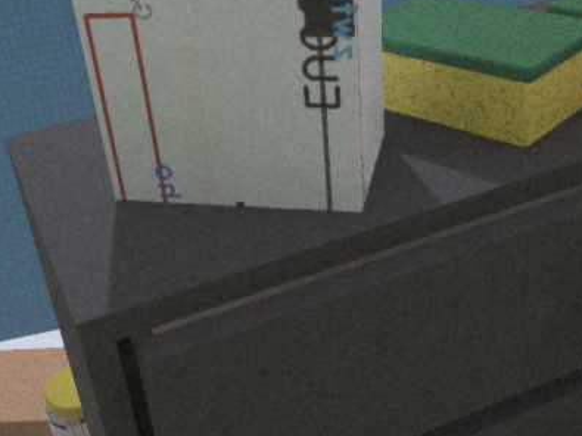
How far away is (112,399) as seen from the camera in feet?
0.86

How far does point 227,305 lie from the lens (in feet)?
1.31

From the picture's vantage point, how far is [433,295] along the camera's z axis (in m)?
0.29

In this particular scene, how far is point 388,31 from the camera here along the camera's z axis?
1.136 feet

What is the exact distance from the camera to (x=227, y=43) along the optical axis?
0.26 meters

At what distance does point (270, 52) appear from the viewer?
10.30 inches

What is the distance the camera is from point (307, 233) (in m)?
0.28

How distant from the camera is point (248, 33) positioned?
0.26m

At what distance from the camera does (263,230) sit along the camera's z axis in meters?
0.28
